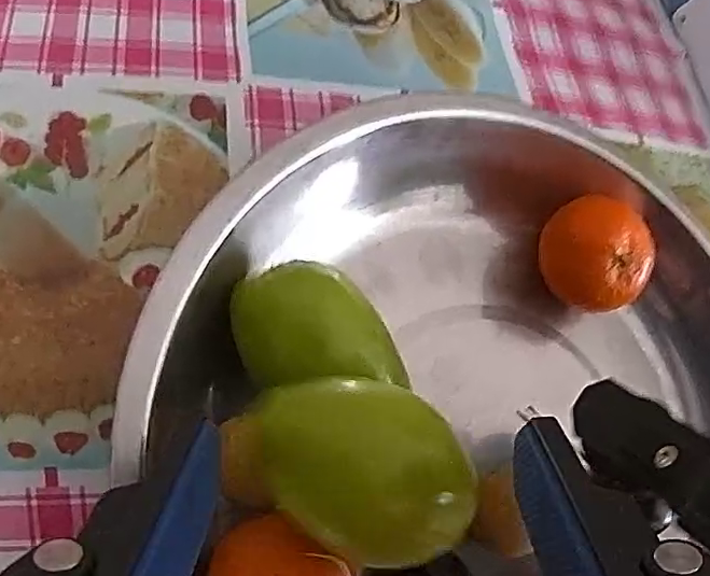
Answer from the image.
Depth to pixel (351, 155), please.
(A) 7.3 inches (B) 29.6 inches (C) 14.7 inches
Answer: (A) 7.3 inches
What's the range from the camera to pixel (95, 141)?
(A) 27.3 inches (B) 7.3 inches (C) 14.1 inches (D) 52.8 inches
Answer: (B) 7.3 inches
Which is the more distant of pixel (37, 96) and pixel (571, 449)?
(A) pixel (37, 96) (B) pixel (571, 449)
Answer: (A) pixel (37, 96)
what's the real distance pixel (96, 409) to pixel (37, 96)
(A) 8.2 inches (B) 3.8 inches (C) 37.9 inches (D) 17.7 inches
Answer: (B) 3.8 inches
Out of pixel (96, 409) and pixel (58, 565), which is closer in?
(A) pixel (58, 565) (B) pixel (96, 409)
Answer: (A) pixel (58, 565)
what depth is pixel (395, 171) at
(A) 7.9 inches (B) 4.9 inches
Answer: (A) 7.9 inches
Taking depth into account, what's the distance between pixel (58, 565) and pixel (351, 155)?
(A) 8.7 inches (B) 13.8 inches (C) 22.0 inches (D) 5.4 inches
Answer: (D) 5.4 inches
